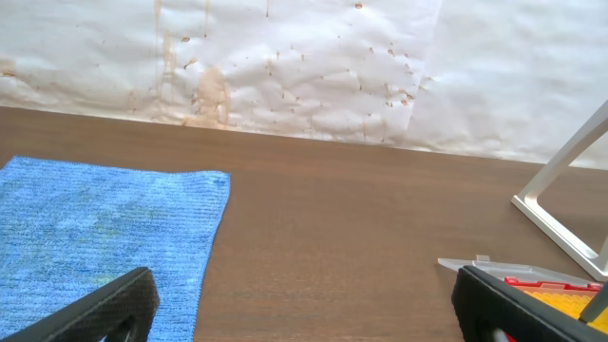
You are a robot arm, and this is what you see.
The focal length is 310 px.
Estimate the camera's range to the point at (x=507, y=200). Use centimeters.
About 51.5 cm
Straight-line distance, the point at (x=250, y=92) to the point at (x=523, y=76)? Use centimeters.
About 53.6 cm
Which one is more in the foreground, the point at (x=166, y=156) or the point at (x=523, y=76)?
The point at (x=166, y=156)
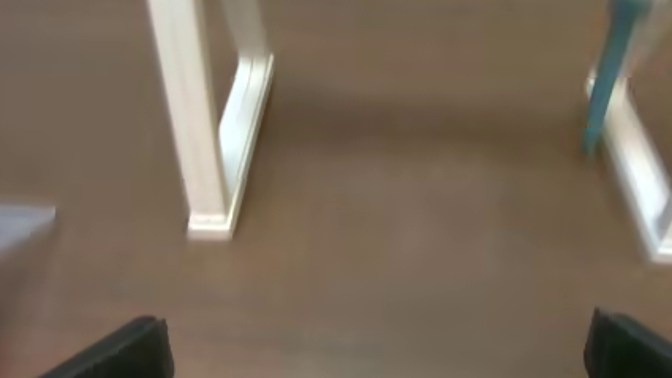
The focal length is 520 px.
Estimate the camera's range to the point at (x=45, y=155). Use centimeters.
About 37.9 cm
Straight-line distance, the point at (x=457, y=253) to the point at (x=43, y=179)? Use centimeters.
About 27.9 cm
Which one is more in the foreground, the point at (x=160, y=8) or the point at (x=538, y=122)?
The point at (x=160, y=8)
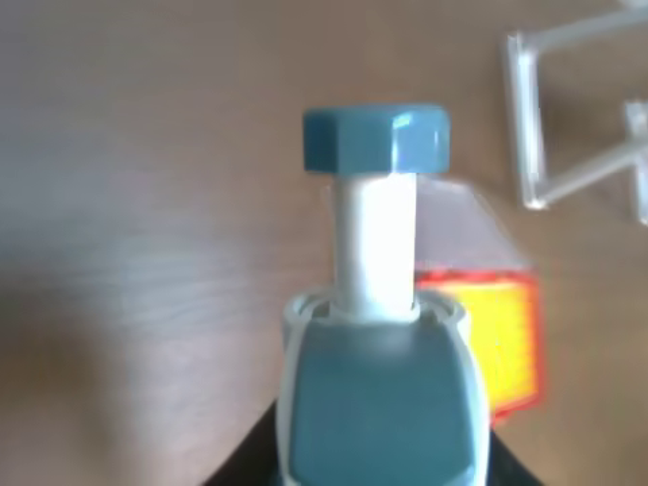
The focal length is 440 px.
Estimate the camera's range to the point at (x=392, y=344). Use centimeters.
About 7.1 cm
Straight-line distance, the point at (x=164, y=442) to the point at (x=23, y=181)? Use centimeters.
About 13.6 cm
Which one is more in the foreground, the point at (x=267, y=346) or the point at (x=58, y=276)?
The point at (x=58, y=276)
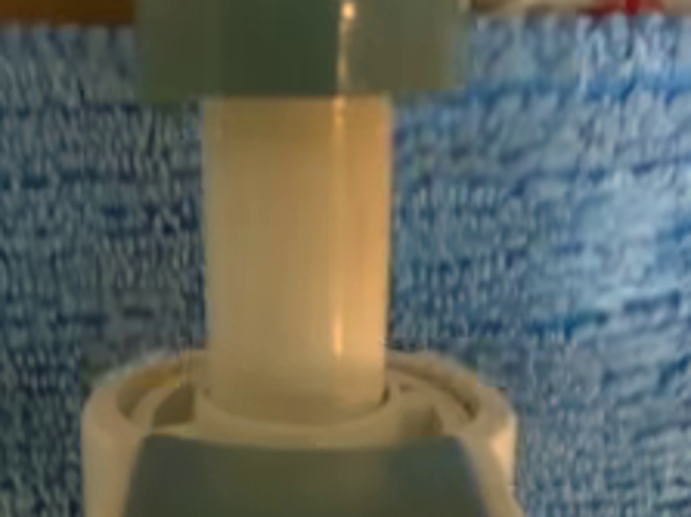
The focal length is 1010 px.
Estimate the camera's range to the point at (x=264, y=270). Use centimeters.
About 7.6 cm
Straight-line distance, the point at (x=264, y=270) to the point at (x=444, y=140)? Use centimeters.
About 3.5 cm
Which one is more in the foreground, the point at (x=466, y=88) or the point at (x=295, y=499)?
The point at (x=295, y=499)
